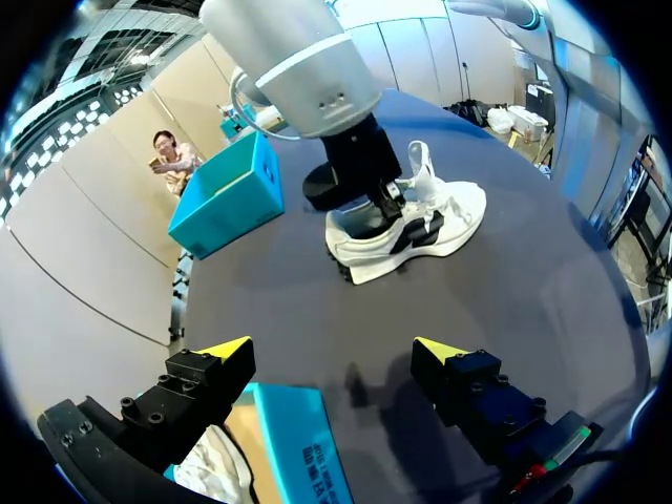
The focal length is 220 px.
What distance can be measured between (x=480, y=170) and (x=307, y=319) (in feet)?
1.604

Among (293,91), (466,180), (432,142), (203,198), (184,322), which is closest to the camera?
(293,91)

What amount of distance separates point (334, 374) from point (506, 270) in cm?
31.5

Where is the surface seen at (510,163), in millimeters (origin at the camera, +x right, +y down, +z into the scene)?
(435, -231, 380)

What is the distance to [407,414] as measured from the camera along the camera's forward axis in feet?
0.746

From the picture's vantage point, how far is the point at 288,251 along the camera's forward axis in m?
0.462

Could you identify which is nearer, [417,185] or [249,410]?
[417,185]

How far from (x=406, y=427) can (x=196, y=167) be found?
2.156 m

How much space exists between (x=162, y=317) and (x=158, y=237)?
0.839 metres

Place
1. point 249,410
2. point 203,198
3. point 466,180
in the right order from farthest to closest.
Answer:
point 203,198 → point 466,180 → point 249,410

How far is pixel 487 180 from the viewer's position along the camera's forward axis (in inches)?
15.00

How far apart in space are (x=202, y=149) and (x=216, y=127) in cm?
39.3

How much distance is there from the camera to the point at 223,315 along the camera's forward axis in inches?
16.86

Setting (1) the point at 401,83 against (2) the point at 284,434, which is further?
(1) the point at 401,83

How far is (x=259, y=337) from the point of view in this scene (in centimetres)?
36.9

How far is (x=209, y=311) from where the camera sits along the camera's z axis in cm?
45.0

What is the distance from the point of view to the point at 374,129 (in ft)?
0.611

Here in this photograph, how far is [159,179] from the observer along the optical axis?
1.922 metres

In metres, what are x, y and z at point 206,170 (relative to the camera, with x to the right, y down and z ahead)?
(-0.491, -0.333, 0.706)

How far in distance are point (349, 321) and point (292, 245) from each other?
0.214 m

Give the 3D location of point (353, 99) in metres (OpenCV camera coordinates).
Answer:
(0.016, -0.128, 0.147)

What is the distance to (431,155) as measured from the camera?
47.9cm

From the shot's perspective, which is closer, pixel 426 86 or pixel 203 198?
pixel 203 198
